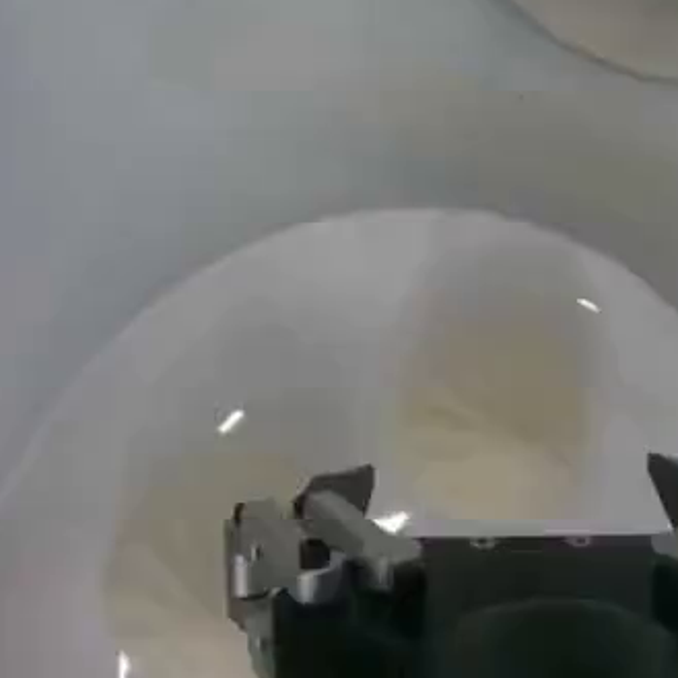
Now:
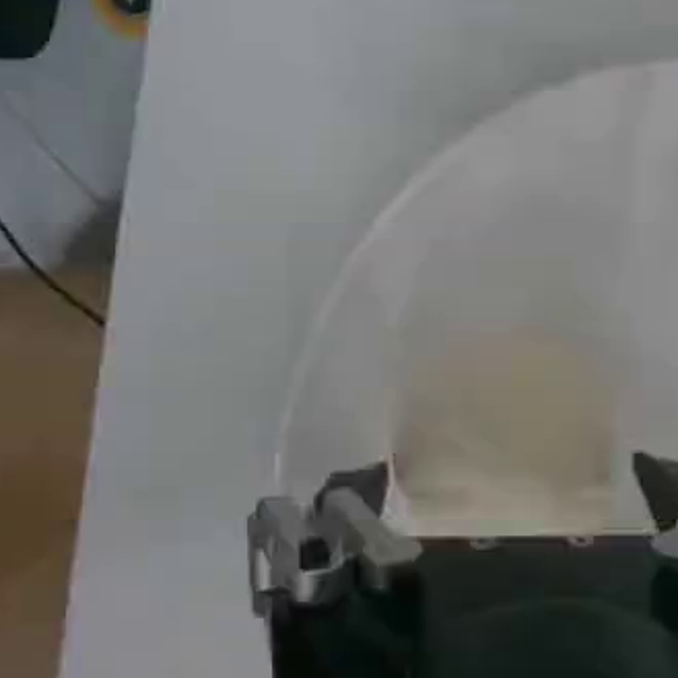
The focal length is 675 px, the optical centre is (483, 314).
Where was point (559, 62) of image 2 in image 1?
[330, 192]
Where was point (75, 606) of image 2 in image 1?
out of view
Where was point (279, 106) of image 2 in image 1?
[39, 214]
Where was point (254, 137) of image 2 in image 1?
[9, 242]
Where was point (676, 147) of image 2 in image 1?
[426, 283]
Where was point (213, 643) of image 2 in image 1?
out of view
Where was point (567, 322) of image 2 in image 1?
[313, 441]
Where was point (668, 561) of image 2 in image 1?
on the gripper
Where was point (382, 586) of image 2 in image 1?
on the gripper
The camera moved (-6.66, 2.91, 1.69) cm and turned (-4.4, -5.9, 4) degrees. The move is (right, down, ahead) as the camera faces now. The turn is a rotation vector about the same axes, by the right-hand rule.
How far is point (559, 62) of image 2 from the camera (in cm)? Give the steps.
Match in image 1: (330, 192)
Lens distortion: small
Without the rotation = (330, 192) rotated by (4.4, 5.9, -4) degrees = (390, 149)
Parallax in x = 390 - 559 = -169 px
Pixels from centre = 390 - 483 = -93 px
Depth = (focal length × move right - pixels from centre × move ahead) / parallax = (675 × (-6.66) - (-93) × 1.69) / (-169) = (-4495.5 - (-157.17)) / (-169) = -4338.33 / (-169) = 25.7 cm
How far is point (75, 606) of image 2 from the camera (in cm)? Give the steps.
Match in image 1: out of view, so can't triangulate
Depth by eye ≈ 22.6 cm
